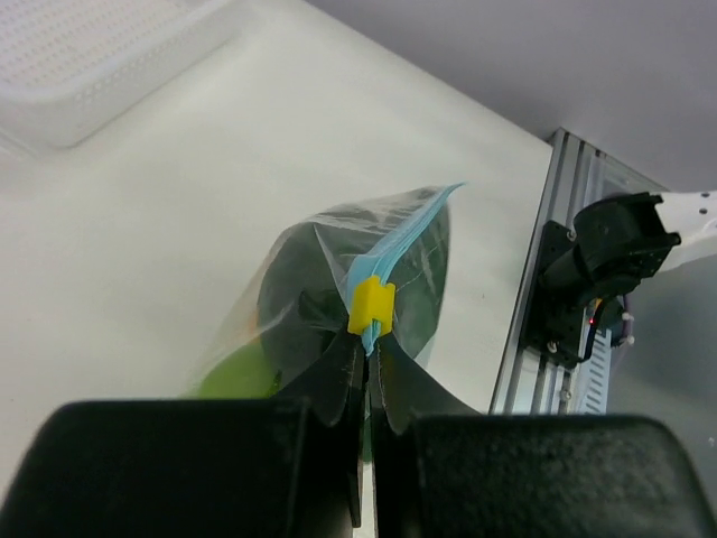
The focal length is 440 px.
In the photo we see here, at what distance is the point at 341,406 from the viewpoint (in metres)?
0.075

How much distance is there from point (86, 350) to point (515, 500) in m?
0.401

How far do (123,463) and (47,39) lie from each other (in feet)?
1.999

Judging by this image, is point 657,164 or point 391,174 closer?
point 391,174

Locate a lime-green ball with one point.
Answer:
(240, 377)

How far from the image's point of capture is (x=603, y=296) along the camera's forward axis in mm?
457

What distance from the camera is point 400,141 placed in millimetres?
575

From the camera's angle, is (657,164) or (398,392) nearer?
(398,392)

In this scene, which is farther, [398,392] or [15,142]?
[15,142]

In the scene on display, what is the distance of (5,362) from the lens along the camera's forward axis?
33.0 cm

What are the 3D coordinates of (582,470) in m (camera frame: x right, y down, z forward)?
(0.016, 0.014, 0.031)

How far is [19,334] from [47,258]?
0.069m

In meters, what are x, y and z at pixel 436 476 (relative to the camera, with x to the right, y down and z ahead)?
(0.005, 0.015, 0.031)

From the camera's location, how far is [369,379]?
95 mm

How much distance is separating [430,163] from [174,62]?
322 mm

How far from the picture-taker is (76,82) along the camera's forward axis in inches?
13.44

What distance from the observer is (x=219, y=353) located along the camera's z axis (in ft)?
1.244

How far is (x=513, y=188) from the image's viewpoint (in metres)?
0.603

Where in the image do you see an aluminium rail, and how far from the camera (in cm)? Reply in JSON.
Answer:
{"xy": [519, 315], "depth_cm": 50.5}

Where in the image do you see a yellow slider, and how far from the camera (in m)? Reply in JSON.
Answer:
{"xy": [371, 305], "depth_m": 0.116}
